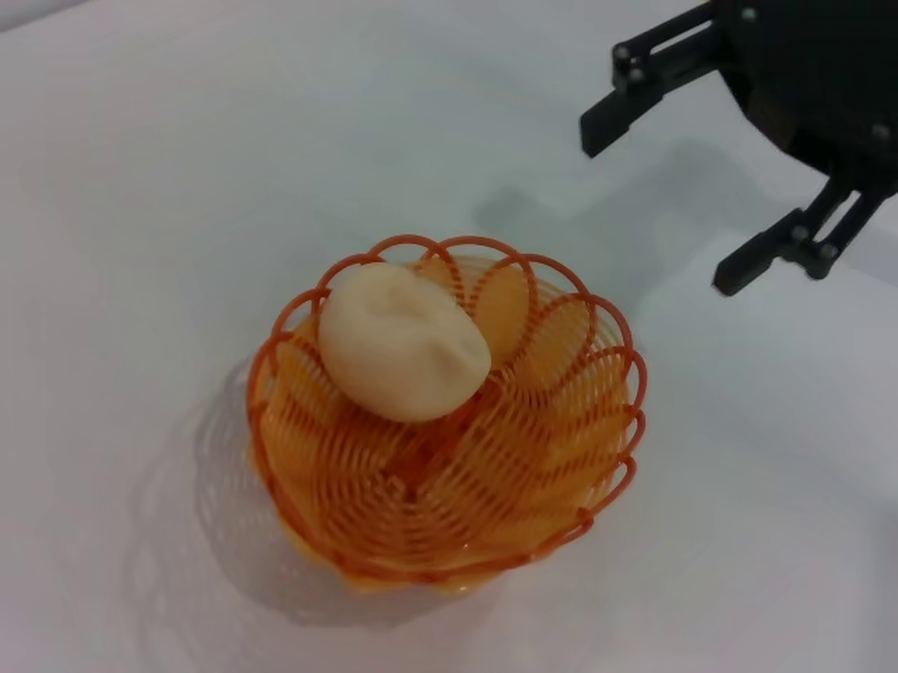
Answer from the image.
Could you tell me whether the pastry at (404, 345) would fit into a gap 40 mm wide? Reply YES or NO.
NO.
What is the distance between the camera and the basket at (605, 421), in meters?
Roughly 0.342 m.
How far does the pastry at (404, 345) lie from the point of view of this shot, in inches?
Roughly 12.2 in.
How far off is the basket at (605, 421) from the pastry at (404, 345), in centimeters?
Roughly 9.1 cm.
